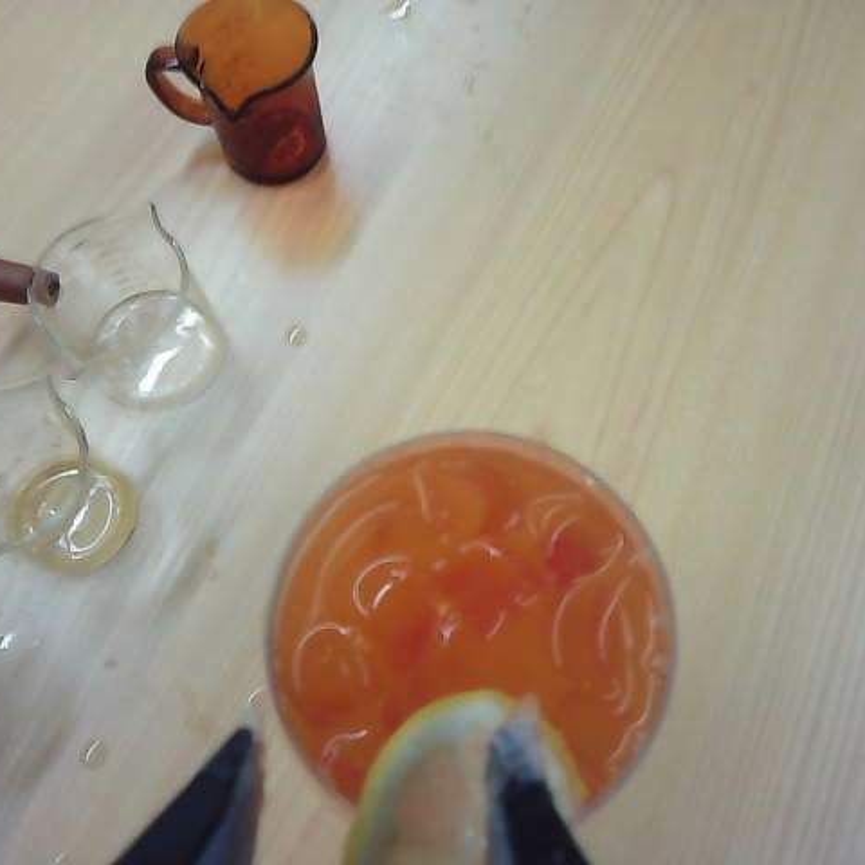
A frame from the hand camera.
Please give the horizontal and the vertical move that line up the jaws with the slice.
right: 4 mm; down: 9 mm
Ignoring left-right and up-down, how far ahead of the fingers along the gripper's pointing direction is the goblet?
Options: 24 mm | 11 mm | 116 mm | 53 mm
53 mm
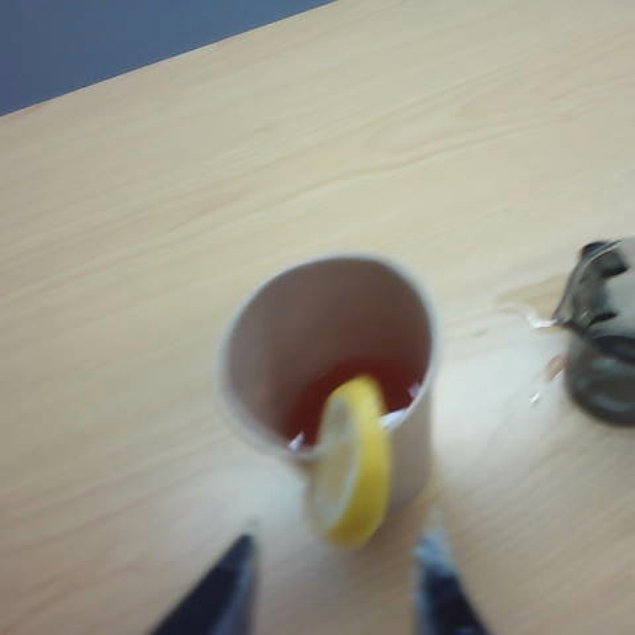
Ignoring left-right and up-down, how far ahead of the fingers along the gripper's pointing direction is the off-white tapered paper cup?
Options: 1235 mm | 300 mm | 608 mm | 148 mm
148 mm
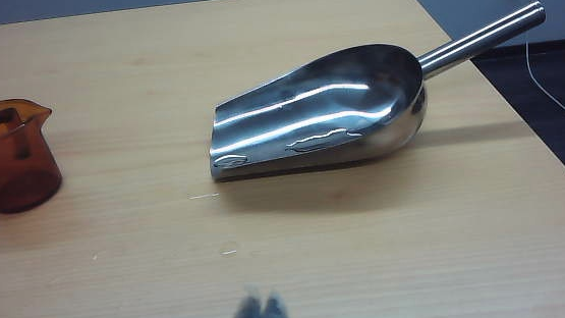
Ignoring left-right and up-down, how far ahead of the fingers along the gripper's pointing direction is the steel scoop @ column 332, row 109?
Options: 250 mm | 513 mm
250 mm
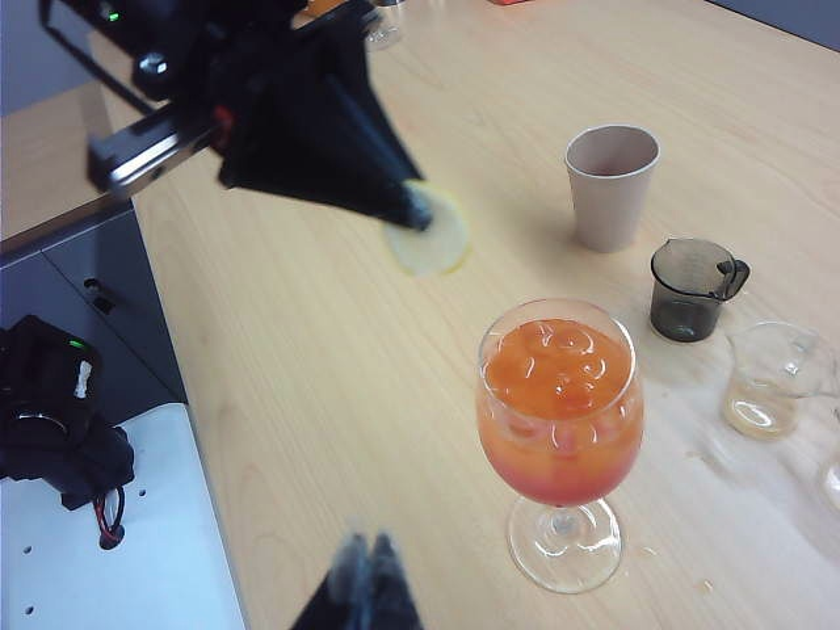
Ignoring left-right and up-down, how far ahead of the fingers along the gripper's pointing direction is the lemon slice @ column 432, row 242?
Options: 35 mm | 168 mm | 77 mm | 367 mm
168 mm
